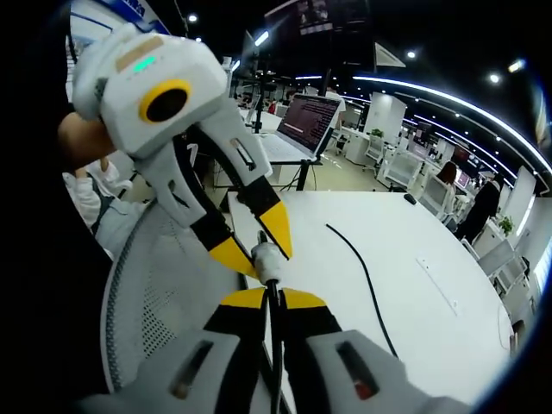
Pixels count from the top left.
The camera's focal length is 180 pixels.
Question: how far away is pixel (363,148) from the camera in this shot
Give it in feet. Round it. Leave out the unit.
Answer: 13

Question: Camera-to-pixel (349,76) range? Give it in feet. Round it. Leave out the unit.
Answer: 15

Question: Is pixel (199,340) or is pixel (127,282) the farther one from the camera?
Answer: pixel (127,282)

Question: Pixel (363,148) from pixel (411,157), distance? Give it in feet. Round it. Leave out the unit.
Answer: 5

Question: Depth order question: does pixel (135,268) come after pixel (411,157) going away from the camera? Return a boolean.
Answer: false

